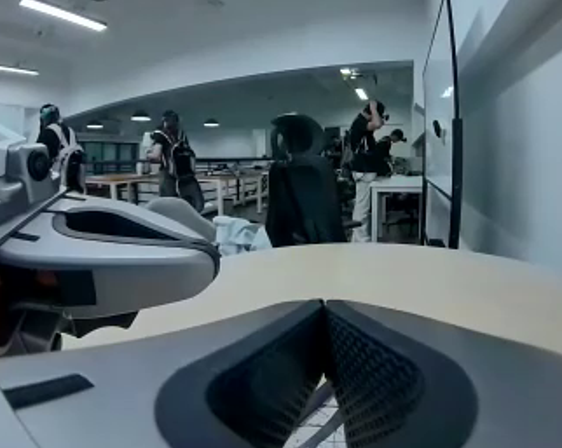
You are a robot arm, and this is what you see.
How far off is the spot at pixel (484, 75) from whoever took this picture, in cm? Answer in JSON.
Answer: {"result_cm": 108.7}
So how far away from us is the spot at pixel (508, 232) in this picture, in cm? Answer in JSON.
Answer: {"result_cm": 96.3}
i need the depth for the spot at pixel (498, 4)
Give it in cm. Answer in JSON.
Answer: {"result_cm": 47.7}
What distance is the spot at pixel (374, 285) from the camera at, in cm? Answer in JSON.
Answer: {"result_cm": 55.1}
